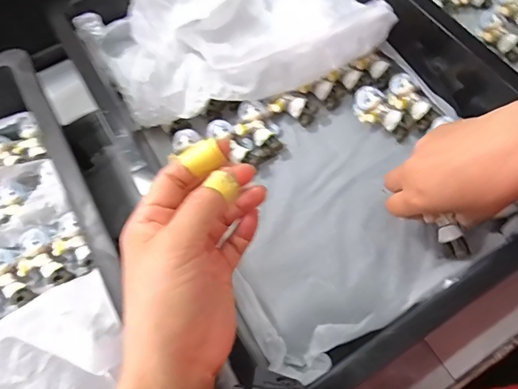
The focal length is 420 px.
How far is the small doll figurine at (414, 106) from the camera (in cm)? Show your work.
Endpoints: (389, 81), (434, 126)
Real span ≈ 6.6 cm
Span in the image = √((434 - 389)² + (126 - 81)²) = 64 px
Distance = focal length · real span / span in the image = 420 · 6.6 / 64 = 43.3 cm
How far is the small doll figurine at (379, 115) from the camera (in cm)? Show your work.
Endpoints: (355, 91), (404, 138)
Real span ≈ 6.9 cm
Span in the image = √((404 - 355)² + (138 - 91)²) = 68 px
Distance = focal length · real span / span in the image = 420 · 6.9 / 68 = 42.6 cm
